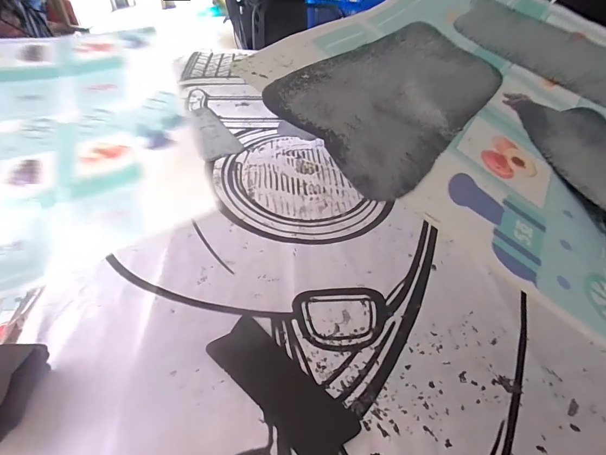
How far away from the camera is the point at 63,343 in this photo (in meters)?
0.403

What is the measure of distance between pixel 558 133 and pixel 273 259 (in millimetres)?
382

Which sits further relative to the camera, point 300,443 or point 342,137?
point 300,443

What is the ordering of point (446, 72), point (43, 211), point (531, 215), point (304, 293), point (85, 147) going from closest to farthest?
point (531, 215), point (446, 72), point (43, 211), point (85, 147), point (304, 293)

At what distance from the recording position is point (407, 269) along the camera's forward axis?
500 mm

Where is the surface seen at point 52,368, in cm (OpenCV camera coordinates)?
(-29.4, 16.5, 38.0)

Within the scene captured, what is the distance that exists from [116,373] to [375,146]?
395mm

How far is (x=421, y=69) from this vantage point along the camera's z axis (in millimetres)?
257

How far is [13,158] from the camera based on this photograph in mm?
381

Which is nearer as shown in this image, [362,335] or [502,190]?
[502,190]

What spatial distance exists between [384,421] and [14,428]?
0.396 metres

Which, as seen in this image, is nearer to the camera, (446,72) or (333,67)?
(333,67)

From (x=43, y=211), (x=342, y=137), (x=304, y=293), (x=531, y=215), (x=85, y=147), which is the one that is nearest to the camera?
(x=342, y=137)

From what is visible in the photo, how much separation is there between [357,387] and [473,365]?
0.529ft

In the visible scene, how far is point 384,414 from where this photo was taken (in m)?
0.374

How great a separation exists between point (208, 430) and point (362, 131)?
0.349m

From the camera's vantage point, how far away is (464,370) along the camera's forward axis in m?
0.418

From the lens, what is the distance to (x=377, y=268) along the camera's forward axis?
0.519m

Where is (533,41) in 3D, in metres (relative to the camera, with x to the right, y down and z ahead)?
(0.235, -0.190, 0.331)

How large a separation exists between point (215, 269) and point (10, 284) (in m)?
0.247

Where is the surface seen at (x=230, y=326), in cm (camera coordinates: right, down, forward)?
(-9.7, 13.2, 43.1)

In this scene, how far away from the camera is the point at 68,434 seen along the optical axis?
13.40 inches

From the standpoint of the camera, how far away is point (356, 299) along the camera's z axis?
478 mm
